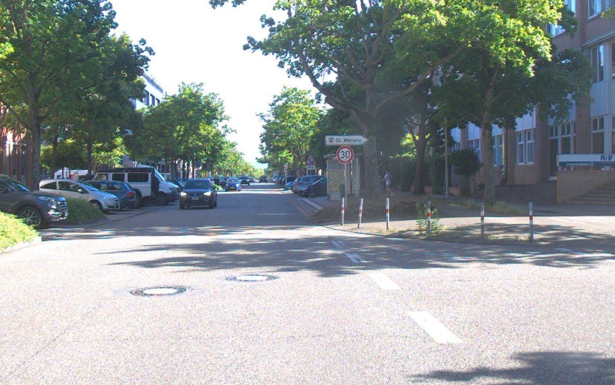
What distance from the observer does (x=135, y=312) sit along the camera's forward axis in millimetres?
7783

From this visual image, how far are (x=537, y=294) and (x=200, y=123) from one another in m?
62.4

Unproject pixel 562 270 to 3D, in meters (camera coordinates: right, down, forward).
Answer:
(3.99, 1.15, 11.06)

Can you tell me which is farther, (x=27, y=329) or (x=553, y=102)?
(x=553, y=102)

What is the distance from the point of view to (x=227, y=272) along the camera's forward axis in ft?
35.7

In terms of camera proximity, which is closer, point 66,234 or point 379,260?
point 379,260

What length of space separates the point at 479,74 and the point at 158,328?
1056 inches

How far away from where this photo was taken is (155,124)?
215 feet

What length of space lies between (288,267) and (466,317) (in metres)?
4.50

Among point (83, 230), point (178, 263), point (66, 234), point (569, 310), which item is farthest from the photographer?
point (83, 230)

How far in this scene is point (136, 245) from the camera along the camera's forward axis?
15749 mm

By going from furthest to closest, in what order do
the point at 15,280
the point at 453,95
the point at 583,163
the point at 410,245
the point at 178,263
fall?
the point at 583,163 > the point at 453,95 > the point at 410,245 > the point at 178,263 > the point at 15,280

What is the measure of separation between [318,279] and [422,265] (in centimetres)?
236

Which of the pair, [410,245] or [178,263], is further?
[410,245]

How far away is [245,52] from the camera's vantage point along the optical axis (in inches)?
1103

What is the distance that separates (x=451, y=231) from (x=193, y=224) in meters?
9.00

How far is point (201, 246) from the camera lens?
15.2 metres

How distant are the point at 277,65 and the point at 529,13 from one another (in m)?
14.2

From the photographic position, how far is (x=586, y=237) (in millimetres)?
16641

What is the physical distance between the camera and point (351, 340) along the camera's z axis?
20.9ft

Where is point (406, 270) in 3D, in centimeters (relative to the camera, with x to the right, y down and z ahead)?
(156, 117, 1107)

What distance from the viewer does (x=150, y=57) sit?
28.2m

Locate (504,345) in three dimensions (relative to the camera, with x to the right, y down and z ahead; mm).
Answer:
(1727, 1279, 6196)
